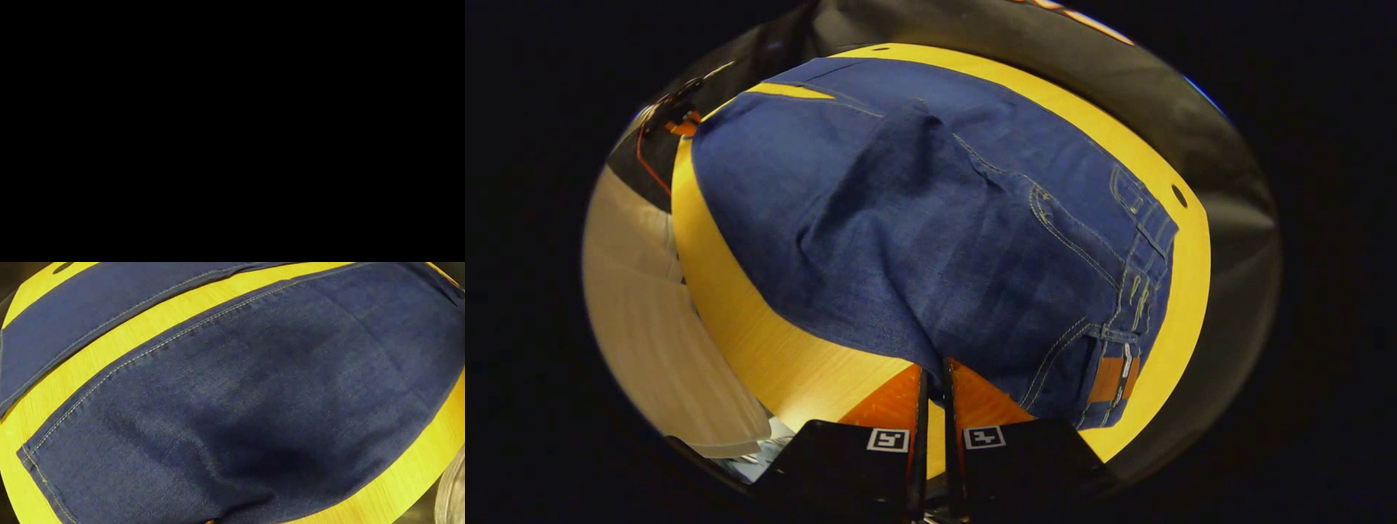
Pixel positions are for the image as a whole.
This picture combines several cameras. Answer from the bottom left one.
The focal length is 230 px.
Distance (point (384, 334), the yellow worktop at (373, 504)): 0.157 m
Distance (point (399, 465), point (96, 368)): 0.259 m
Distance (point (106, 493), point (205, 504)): 0.070 m
